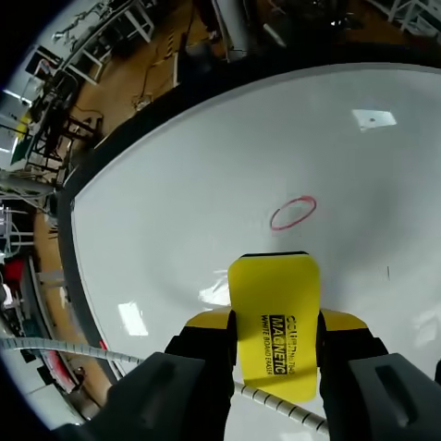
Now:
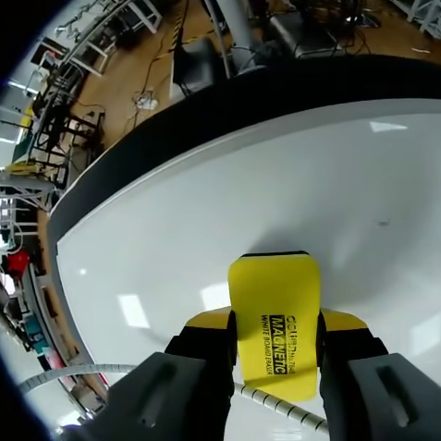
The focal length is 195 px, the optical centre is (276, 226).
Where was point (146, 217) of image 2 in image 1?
[200, 130]
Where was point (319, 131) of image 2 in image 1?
[324, 77]
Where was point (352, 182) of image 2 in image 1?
[348, 100]
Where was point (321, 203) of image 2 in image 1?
[331, 110]
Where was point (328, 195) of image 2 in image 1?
[335, 106]
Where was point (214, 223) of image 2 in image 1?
[261, 123]
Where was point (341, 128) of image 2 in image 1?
[337, 76]
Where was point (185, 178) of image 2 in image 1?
[237, 102]
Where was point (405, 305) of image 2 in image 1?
[405, 177]
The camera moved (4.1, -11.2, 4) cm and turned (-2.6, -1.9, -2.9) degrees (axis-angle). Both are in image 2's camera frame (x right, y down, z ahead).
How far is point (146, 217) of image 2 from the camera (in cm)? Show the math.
Same point in image 1: (200, 130)
Lens distortion: too large to triangulate
Estimated depth ≈ 14.4 cm
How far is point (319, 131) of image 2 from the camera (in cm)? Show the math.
Same point in image 1: (324, 77)
Lens distortion: too large to triangulate
Estimated depth ≈ 12.5 cm
